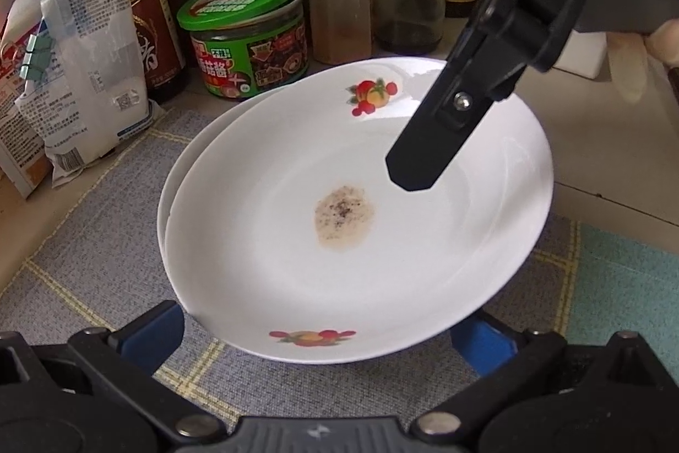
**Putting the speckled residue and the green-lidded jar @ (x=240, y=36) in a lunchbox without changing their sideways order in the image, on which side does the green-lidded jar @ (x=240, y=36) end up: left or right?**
Left.

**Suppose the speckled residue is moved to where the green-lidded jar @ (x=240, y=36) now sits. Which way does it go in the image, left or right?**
Left.

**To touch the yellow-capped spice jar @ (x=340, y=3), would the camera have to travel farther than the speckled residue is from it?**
Yes.

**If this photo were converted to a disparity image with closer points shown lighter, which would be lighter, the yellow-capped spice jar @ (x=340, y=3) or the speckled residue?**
The speckled residue.

